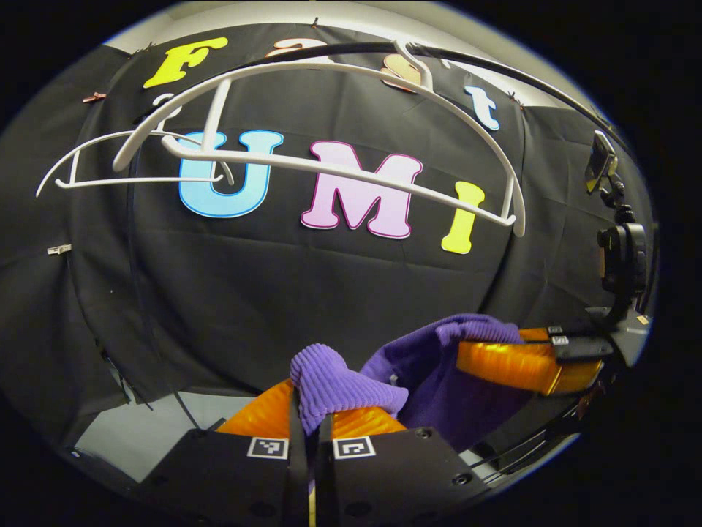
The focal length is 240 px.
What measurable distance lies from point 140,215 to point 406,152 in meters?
0.874

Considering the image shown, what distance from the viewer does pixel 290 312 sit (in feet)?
2.340

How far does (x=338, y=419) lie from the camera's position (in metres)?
0.087

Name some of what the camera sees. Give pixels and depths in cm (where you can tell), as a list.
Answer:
- white hanger (353, 168)
- dark rail (499, 69)
- black cloth wall (295, 293): 69.3 cm
- purple garment (327, 384): 10.3 cm

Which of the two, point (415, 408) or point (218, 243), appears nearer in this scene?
point (415, 408)

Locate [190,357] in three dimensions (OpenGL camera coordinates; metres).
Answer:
(-0.624, -0.435, -0.700)

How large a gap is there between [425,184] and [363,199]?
224mm

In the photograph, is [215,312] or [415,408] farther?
[215,312]

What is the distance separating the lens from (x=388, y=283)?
2.473ft

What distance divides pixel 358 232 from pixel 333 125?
0.375 metres

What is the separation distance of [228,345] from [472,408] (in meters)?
0.815

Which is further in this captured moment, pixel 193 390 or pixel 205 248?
pixel 193 390

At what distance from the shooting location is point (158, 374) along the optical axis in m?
0.671

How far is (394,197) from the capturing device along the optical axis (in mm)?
674

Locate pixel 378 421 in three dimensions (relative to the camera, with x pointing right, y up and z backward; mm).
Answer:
(17, -81, -84)

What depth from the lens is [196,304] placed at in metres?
0.632

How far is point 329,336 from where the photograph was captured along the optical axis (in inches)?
30.39

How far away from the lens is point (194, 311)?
25.10 inches
